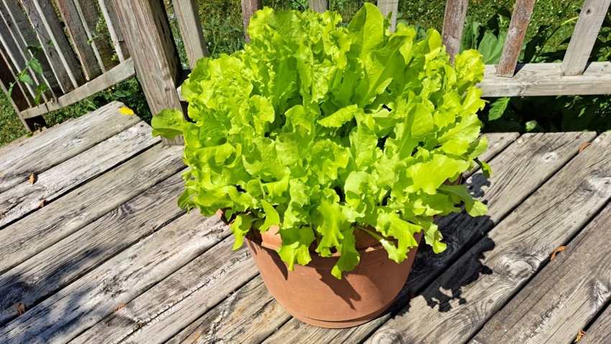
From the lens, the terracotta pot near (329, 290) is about 1249 millimeters away.
